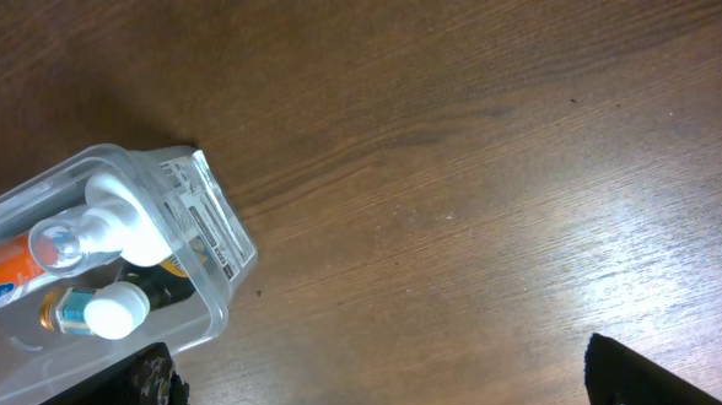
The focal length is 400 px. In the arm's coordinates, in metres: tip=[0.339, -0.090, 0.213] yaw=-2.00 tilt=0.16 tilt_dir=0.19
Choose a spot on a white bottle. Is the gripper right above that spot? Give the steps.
White bottle: at (81, 238)
Going straight down, the gripper lands at: (392, 180)
Error right in the picture ~ -0.147 m
Error up in the picture ~ -0.005 m
Picture right, in the arm's axes = (cos(yaw), sin(yaw)) = (cos(-2.00), sin(-2.00)) = (-0.416, -0.909)
Picture up, in the arm's axes = (-sin(yaw), cos(yaw)) = (0.909, -0.416)
Move = error right * picture right + error up * picture up = -0.147 * (-0.416, -0.909) + (-0.005) * (0.909, -0.416) = (0.057, 0.136) m
New position = tip + move = (0.339, -0.090) + (0.057, 0.136) = (0.396, 0.046) m
Distance to move = sqrt(0.057**2 + 0.136**2) = 0.147 m
Lined up (within 0.02 m)? 0.147 >= 0.02, so no
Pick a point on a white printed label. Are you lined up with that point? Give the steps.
White printed label: at (177, 167)
Going straight down, the gripper lands at: (392, 180)
Error right in the picture ~ -0.144 m
Error up in the picture ~ 0.016 m
Picture right, in the arm's axes = (cos(yaw), sin(yaw)) = (cos(-2.00), sin(-2.00)) = (-0.416, -0.909)
Picture up, in the arm's axes = (-sin(yaw), cos(yaw)) = (0.909, -0.416)
Move = error right * picture right + error up * picture up = -0.144 * (-0.416, -0.909) + 0.016 * (0.909, -0.416) = (0.074, 0.124) m
New position = tip + move = (0.339, -0.090) + (0.074, 0.124) = (0.413, 0.034) m
Distance to move = sqrt(0.074**2 + 0.124**2) = 0.144 m
Lined up (within 0.02 m)? 0.144 >= 0.02, so no
